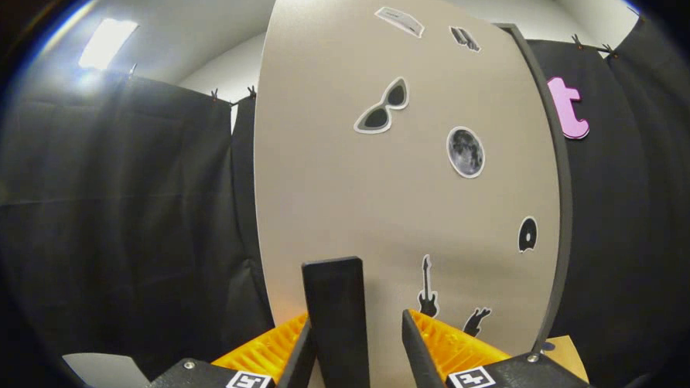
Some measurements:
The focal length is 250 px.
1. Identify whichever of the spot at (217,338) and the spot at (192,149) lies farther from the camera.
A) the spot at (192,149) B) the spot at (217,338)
A
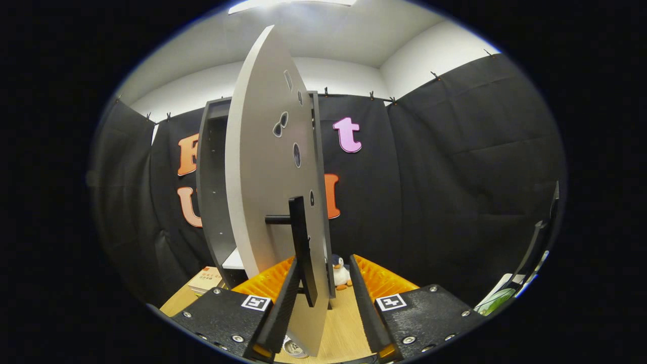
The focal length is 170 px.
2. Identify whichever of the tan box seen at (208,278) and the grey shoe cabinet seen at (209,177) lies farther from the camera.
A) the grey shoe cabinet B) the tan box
B
